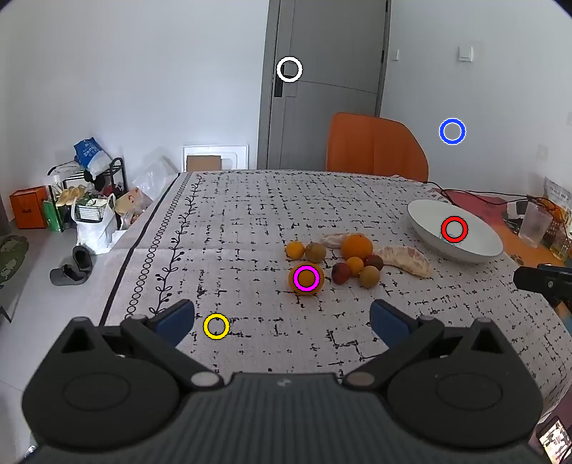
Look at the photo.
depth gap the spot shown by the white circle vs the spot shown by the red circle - 104.7 cm
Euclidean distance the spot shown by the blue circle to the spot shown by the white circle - 109.3 cm
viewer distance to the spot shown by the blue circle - 106.5 cm
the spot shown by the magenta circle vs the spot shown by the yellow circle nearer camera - The spot shown by the yellow circle
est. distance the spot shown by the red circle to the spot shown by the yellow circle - 47.2 cm
